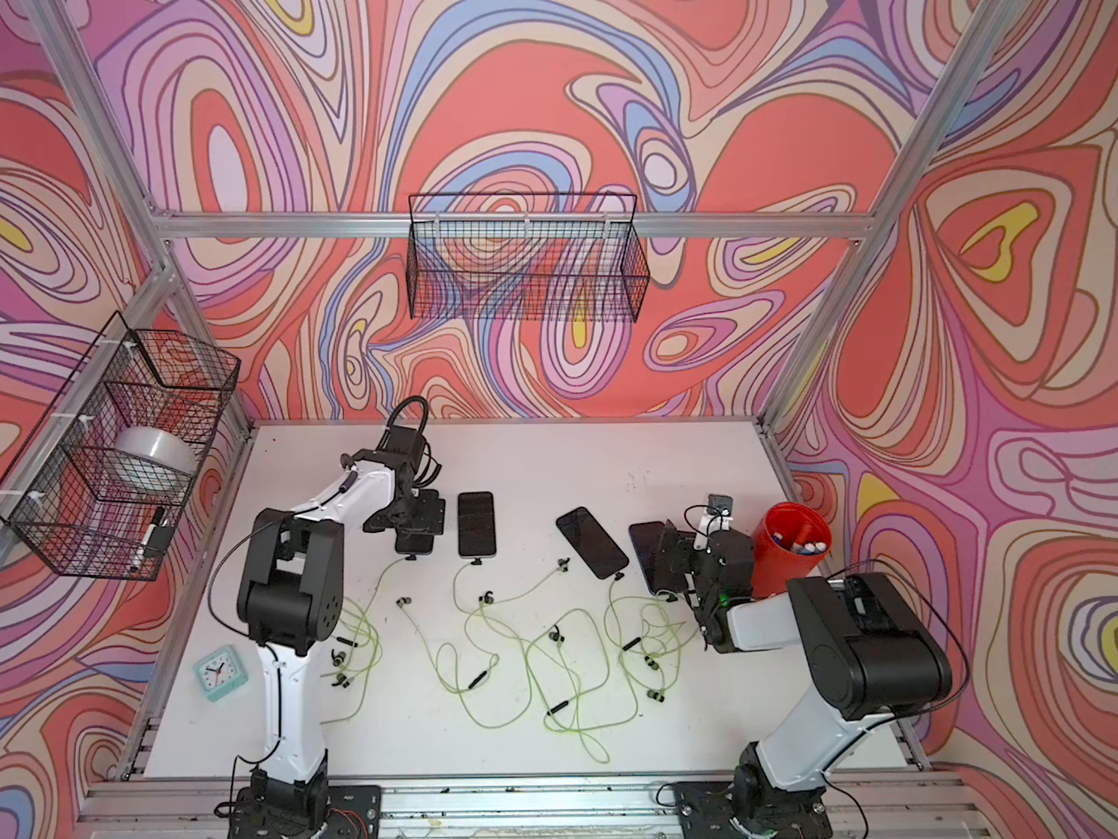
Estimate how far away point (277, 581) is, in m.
0.57
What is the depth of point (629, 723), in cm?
83.7
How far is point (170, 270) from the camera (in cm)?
94.0
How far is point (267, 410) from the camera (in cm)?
123.8
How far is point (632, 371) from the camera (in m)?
1.17
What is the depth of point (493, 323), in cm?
109.0
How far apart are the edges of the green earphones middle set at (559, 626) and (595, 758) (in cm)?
19.9
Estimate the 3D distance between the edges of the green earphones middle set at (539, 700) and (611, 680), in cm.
12.1
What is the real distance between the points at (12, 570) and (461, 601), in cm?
60.9
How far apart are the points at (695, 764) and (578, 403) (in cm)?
73.6
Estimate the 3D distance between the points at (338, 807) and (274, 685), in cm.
27.7
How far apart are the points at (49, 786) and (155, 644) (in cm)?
27.0
